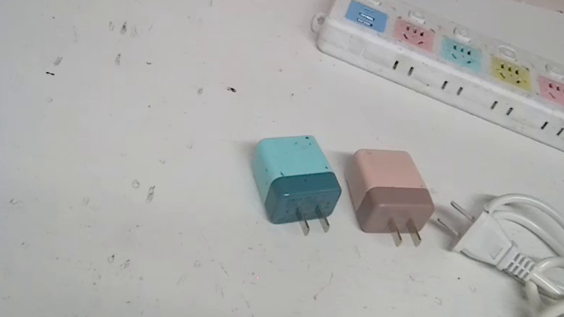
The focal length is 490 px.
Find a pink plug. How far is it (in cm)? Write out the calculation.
Pixel: (389, 191)
Opposite edges: (388, 232), (391, 150)
Size in pixels = √((391 − 388)² + (232 − 150)²) = 82 px
Actual size ≈ 4.9 cm
Distance = focal length × actual size / size in pixels = 490 × 4.9 / 82 = 29.3 cm
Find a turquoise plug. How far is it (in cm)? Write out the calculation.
Pixel: (296, 182)
Opposite edges: (281, 137), (310, 218)
Size in pixels = √((310 − 281)² + (218 − 137)²) = 86 px
Actual size ≈ 4.8 cm
Distance = focal length × actual size / size in pixels = 490 × 4.8 / 86 = 27.3 cm
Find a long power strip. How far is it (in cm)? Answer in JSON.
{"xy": [497, 77], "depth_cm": 39.9}
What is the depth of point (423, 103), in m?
0.41
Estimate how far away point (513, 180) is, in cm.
36.9
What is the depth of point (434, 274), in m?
0.29
